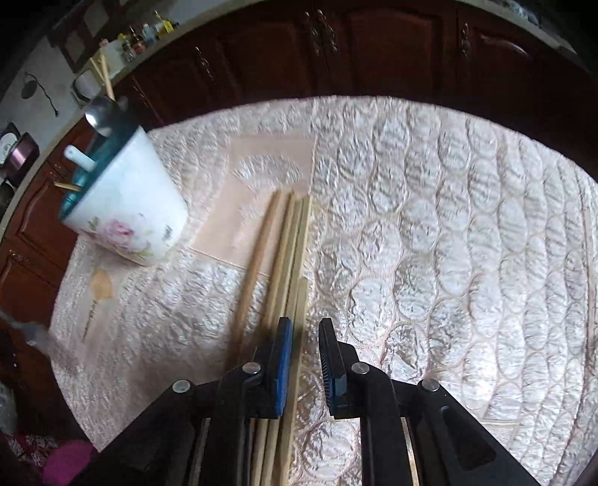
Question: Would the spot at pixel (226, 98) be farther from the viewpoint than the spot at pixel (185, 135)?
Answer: Yes.

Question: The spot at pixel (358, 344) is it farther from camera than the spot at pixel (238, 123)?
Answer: No.

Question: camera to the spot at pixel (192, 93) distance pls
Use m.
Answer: 0.653m.

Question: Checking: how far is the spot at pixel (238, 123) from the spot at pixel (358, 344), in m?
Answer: 0.237m.

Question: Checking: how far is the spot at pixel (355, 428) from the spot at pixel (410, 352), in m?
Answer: 0.057m.

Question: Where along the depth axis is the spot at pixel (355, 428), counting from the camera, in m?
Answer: 0.106m.

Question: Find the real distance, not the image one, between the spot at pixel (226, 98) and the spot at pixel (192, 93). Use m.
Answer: 0.160m.

